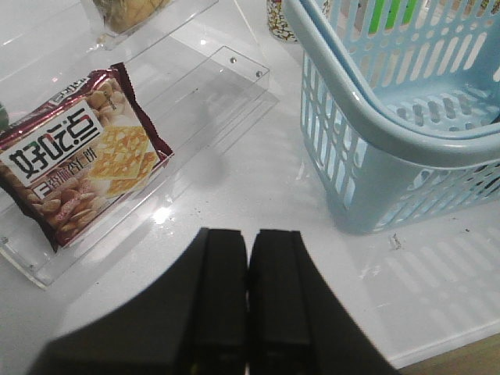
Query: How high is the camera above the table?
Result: Roughly 14.0 in.
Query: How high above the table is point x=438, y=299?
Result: Roughly 0.0 in.
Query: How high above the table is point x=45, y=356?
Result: Roughly 11.4 in.
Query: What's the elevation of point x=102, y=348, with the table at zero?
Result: Roughly 11.3 in.
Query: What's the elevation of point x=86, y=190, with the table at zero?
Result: Roughly 2.2 in.
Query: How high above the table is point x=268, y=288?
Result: Roughly 10.6 in.
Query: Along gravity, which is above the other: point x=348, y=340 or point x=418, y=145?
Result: Point x=348, y=340.
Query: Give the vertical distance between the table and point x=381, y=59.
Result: Roughly 2.5 in.
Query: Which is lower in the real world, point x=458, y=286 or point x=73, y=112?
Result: Point x=458, y=286.
